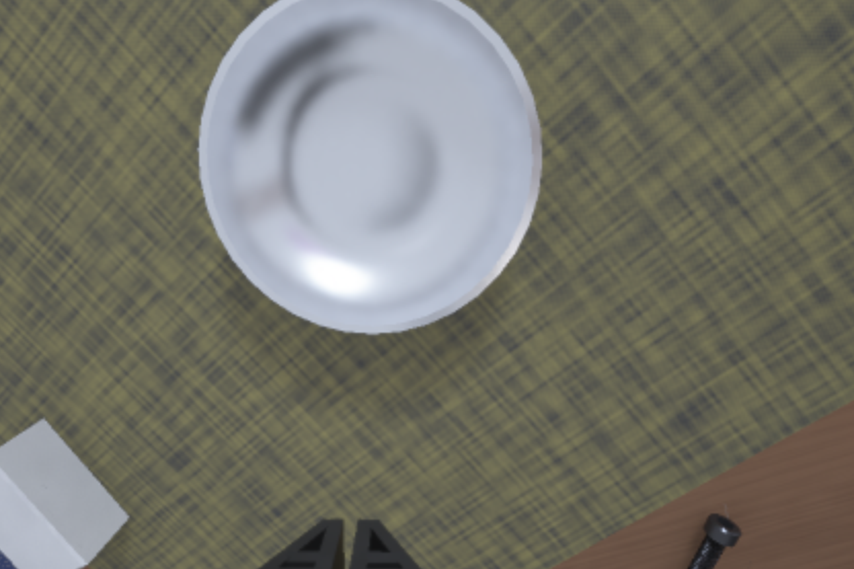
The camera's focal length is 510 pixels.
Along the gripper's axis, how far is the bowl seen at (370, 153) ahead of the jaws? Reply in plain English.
Around 3.7 inches to go.
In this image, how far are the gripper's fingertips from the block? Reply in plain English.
Roughly 7.7 inches.
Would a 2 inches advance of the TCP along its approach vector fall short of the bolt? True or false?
true
